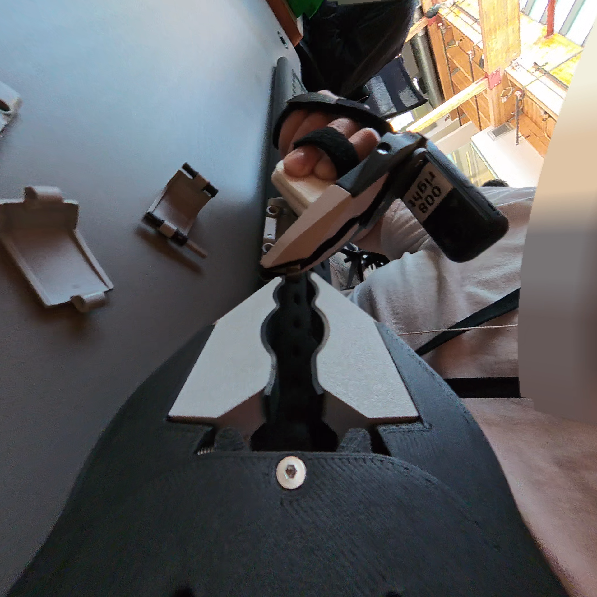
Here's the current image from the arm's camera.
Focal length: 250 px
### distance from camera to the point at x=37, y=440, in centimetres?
8.3 cm

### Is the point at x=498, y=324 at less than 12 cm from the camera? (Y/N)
N

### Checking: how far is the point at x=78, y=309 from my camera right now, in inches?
4.1 in

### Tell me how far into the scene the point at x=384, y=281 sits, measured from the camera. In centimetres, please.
30.2 cm

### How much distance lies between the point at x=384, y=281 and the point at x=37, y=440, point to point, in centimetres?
29.8 cm

